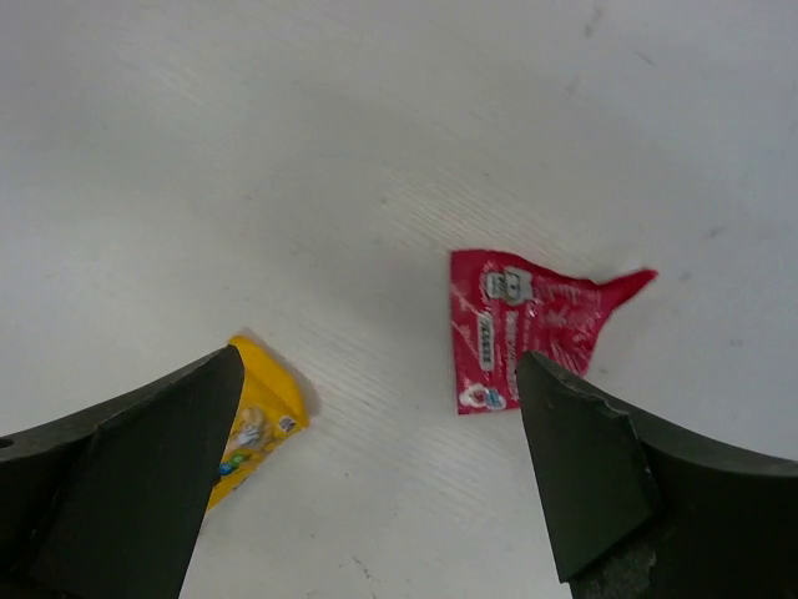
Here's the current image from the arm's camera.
> How far ahead of your fingertips is the red-pink packet, counting only the way the gripper faces (cm)?
Around 8.3 cm forward.
> Identify whether the red-pink packet is left or right of the gripper in the image.
Easy: right.
